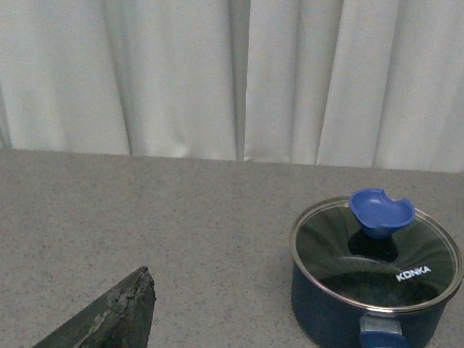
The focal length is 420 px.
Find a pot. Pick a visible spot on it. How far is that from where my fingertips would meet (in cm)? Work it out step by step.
Where the fingertips would meet: pixel (330, 282), depth ≈ 10.2 cm
Pot: pixel (372, 310), depth ≈ 35.0 cm
Forward = object depth - fingertip depth = 35.0 - 10.2 = 24.8 cm
Right of the fingertips ≈ 6.1 cm
Down from the fingertips ≈ 6.8 cm
Distance = √(forward² + right² + down²) = √(24.8² + 6.1² + 6.8²) = 26.4 cm
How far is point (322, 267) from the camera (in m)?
0.395
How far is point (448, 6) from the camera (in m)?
0.591
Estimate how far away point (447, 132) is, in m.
0.705
